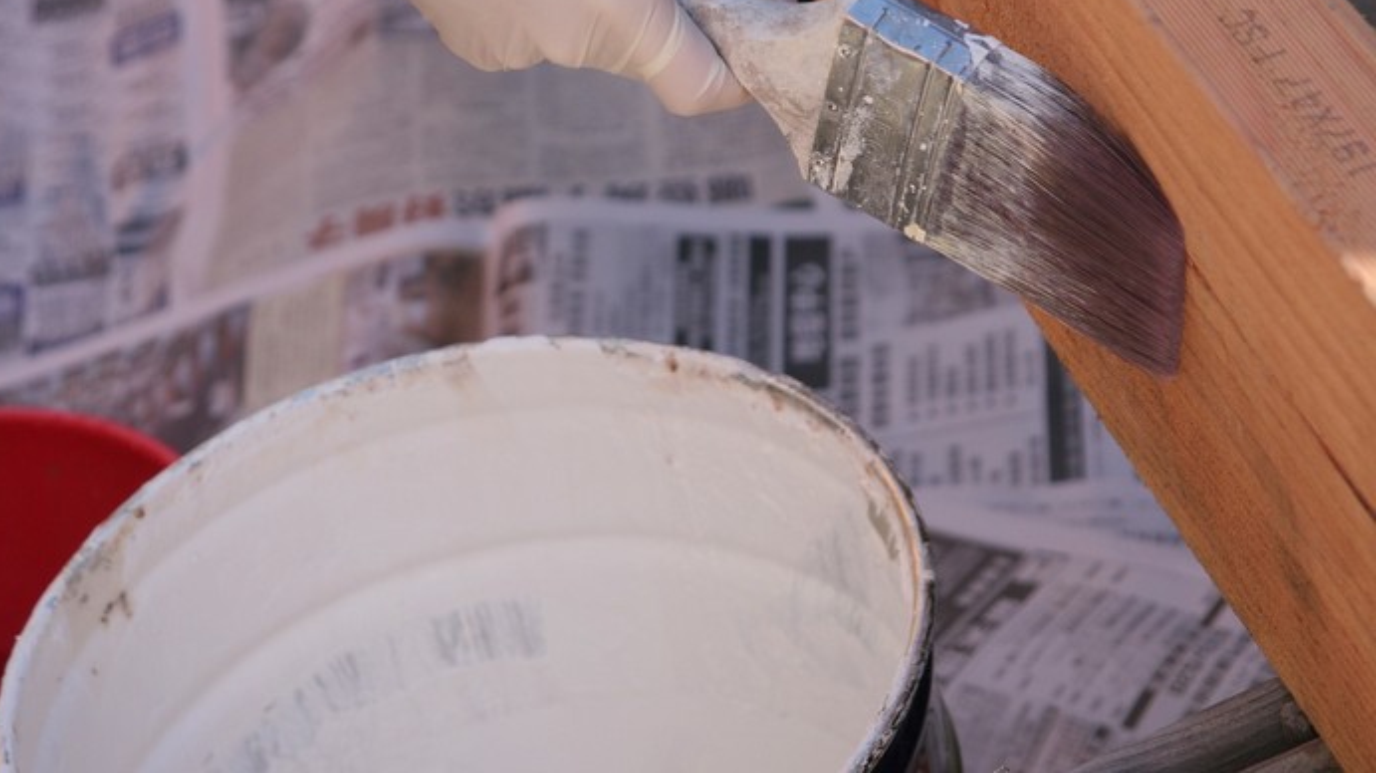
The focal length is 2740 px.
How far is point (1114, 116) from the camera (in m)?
0.895
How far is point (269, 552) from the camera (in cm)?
103.4
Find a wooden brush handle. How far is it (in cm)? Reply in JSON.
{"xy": [767, 46], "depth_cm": 99.7}
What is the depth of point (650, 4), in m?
1.091
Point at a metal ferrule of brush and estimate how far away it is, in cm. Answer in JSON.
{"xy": [893, 104], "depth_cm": 92.7}
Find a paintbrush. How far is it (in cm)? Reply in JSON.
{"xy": [962, 152], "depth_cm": 91.3}
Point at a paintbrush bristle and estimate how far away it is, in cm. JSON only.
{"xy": [1060, 210], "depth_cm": 89.9}
